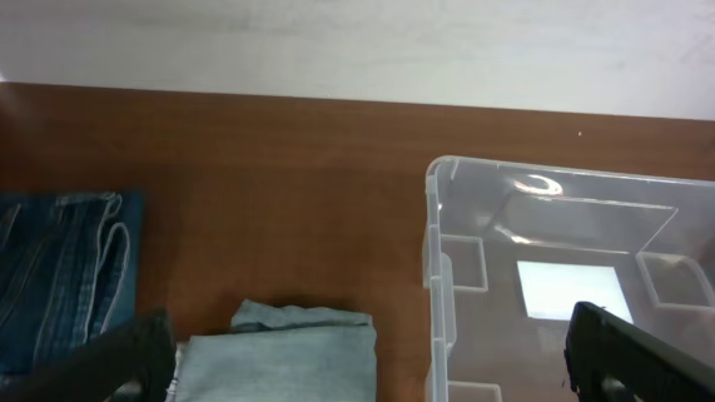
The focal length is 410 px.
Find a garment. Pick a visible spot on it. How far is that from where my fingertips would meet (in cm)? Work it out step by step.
Where the fingertips would meet: pixel (370, 326), depth ≈ 9.5 cm
Garment: pixel (299, 358), depth ≈ 37.0 cm
Ahead = object depth − fingertip depth = 37.0 − 9.5 = 27.5 cm
Right of the fingertips ≈ -6.7 cm
Down from the fingertips ≈ 12.7 cm
Distance = √(ahead² + right² + down²) = √(27.5² + (-6.7)² + 12.7²) = 31.0 cm
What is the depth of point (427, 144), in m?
0.62
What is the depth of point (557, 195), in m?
0.45
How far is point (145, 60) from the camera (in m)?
0.61
